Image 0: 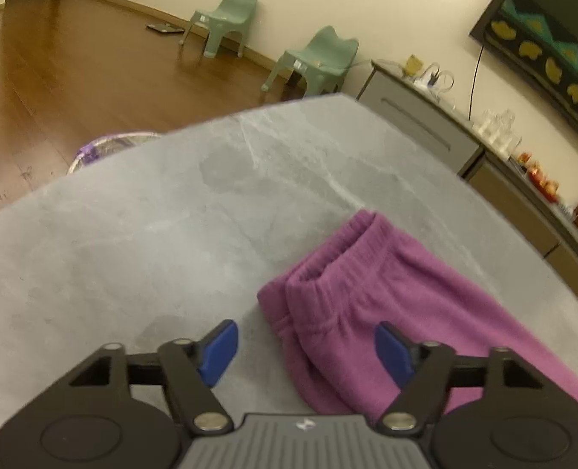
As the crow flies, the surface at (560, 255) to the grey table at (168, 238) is 164.8 cm.
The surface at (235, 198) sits 25.3 cm from the camera.
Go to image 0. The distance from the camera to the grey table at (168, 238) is 20.2 cm.
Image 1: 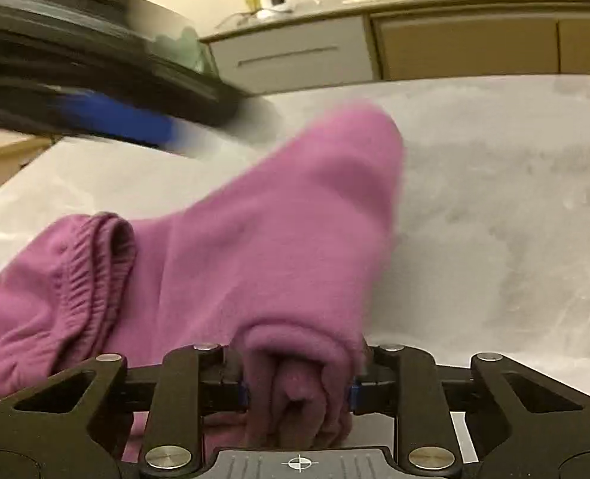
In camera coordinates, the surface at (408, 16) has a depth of 126.1 cm.
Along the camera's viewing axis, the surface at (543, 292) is 25.5 cm out.
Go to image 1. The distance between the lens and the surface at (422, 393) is 7.9 cm.
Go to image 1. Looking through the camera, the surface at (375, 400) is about 9.2 cm away.
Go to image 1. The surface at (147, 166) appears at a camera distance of 61.9 cm.
